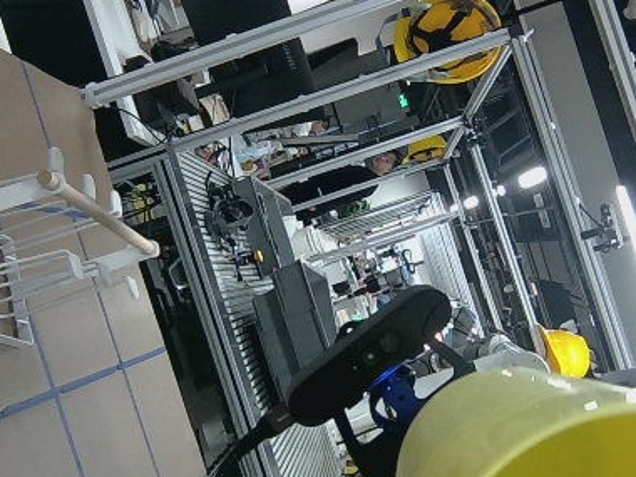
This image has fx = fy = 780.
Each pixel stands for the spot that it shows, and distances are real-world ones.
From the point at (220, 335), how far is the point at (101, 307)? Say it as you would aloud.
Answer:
Eighty centimetres
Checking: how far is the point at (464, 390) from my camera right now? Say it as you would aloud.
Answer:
Nineteen centimetres
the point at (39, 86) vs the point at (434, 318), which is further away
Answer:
The point at (39, 86)
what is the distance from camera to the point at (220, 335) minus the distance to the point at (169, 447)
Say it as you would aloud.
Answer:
Seventy-one centimetres
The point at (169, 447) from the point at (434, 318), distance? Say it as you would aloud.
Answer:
Ninety-eight centimetres
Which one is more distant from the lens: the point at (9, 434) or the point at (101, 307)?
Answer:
The point at (101, 307)
